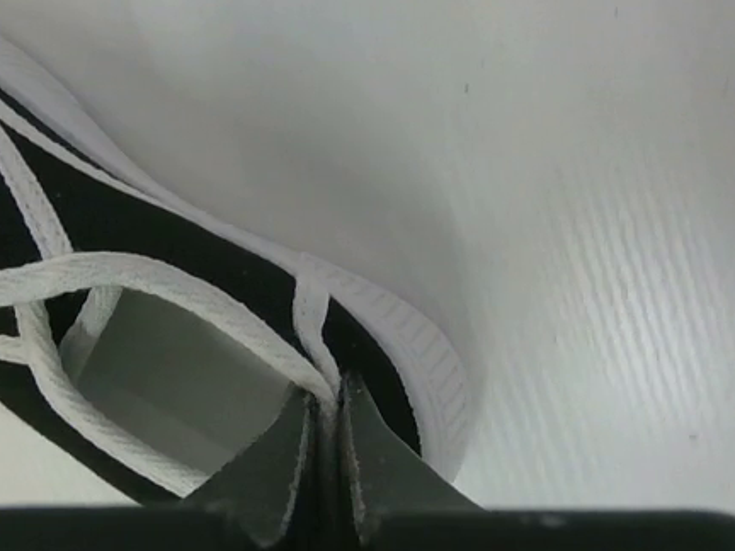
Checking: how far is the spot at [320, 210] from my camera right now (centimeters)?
about 19.5 cm

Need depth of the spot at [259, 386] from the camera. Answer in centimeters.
about 19.9 cm

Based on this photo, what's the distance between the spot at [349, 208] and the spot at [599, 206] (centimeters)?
about 6.8 cm

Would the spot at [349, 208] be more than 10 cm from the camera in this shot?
yes

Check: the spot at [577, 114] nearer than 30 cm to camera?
yes

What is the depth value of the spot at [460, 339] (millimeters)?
about 193 mm

